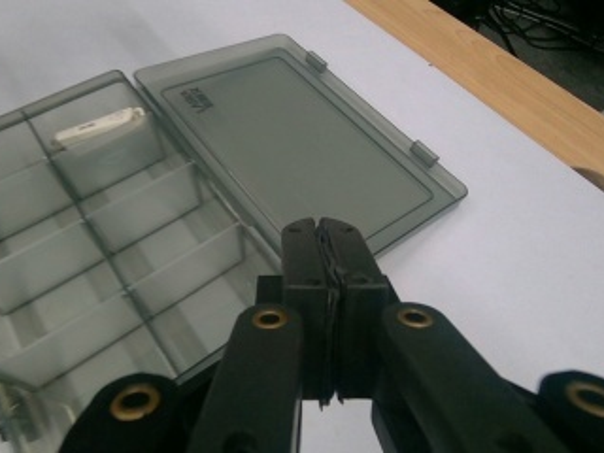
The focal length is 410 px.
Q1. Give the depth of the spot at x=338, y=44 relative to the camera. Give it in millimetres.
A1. 352

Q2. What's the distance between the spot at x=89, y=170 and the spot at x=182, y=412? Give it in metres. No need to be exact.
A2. 0.22

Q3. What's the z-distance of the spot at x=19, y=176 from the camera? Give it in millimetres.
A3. 214

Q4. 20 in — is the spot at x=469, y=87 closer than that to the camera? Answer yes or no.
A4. Yes.

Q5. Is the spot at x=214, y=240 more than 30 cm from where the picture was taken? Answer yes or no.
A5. No.

